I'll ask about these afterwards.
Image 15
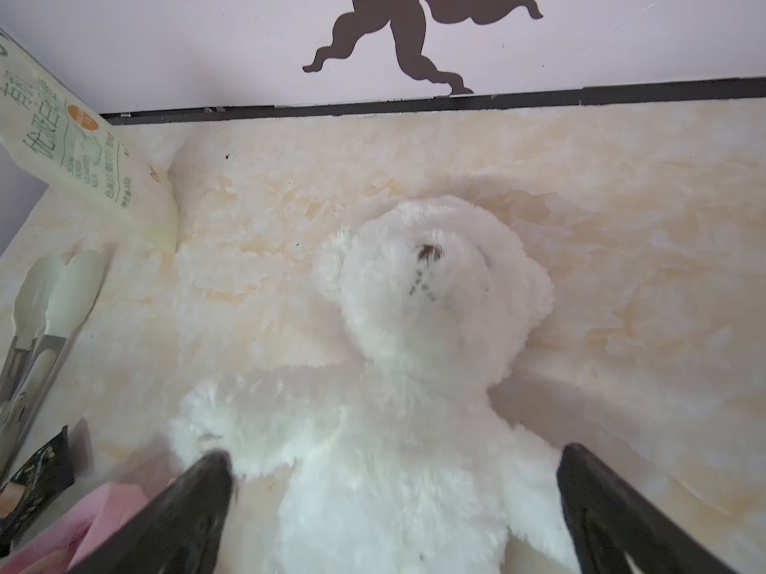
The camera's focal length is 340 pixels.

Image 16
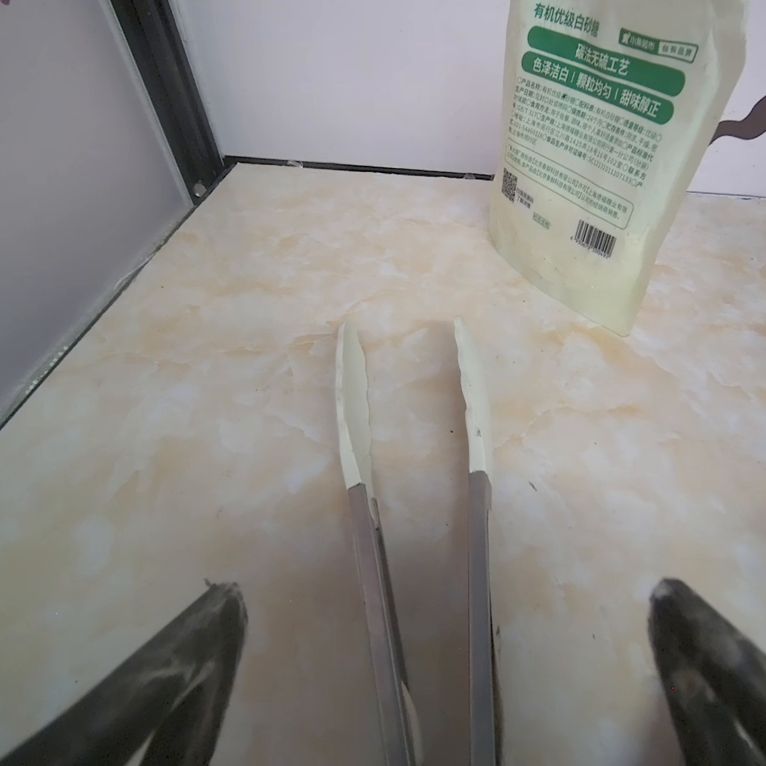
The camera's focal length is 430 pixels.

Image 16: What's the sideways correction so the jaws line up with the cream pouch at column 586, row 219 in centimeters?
It comes to 8.3 centimeters right.
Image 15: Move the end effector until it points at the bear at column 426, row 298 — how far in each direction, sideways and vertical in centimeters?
1.8 centimeters right and 0.5 centimeters up in the end effector's frame.
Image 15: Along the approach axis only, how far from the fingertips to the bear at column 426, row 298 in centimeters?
Roughly 7.6 centimeters ahead of the tips.
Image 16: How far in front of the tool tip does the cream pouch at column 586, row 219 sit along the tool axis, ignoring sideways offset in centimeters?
About 18.4 centimeters.
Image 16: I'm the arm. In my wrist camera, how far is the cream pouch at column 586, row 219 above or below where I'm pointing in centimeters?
4.8 centimeters up.
